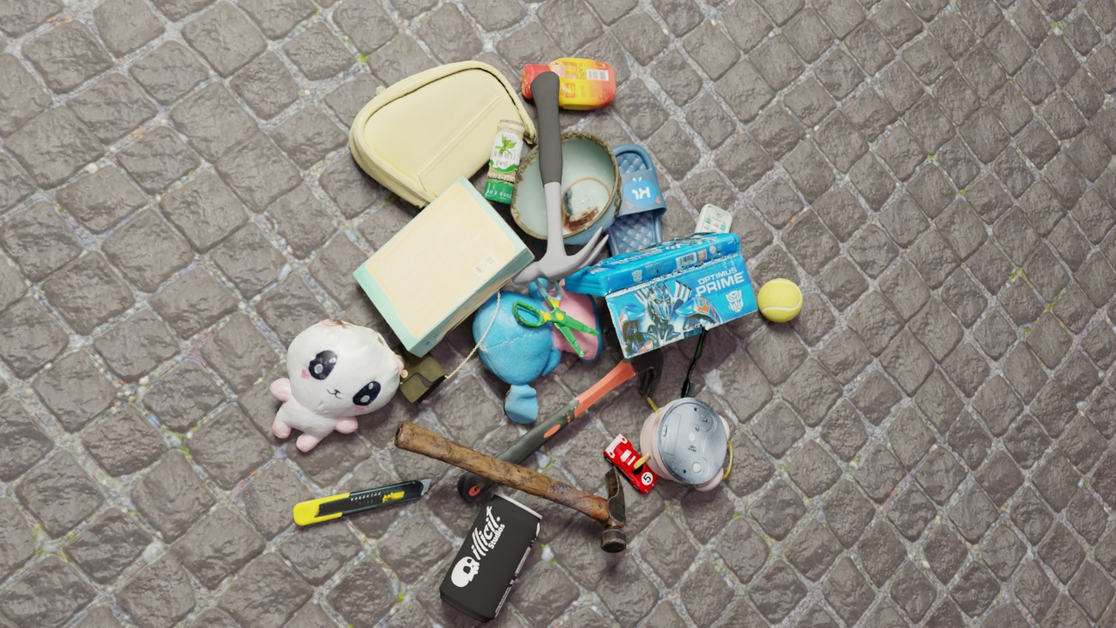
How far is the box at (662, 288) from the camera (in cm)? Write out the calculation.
Edges: (570, 290), (737, 235)
Real size ≈ 23.8 cm
Apparent size = √((737 − 570)² + (290 − 235)²) = 176 px
Focal length ≈ 800 px
Depth = focal length × real size ÷ apparent size = 800 × 23.8 ÷ 176 = 108.2 cm
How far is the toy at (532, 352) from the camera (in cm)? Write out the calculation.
Edges: (480, 305), (534, 422)
Real size ≈ 17.3 cm
Apparent size = √((534 − 480)² + (422 − 305)²) = 129 px
Depth = focal length × real size ÷ apparent size = 800 × 17.3 ÷ 129 = 107.3 cm
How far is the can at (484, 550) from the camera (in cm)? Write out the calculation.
Edges: (520, 503), (462, 612)
Real size ≈ 15.7 cm
Apparent size = √((520 − 462)² + (612 − 503)²) = 123 px
Depth = focal length × real size ÷ apparent size = 800 × 15.7 ÷ 123 = 102.1 cm
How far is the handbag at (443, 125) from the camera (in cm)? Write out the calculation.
Edges: (362, 170), (510, 83)
Real size ≈ 23.2 cm
Apparent size = √((510 − 362)² + (170 − 83)²) = 172 px
Depth = focal length × real size ÷ apparent size = 800 × 23.2 ÷ 172 = 107.9 cm
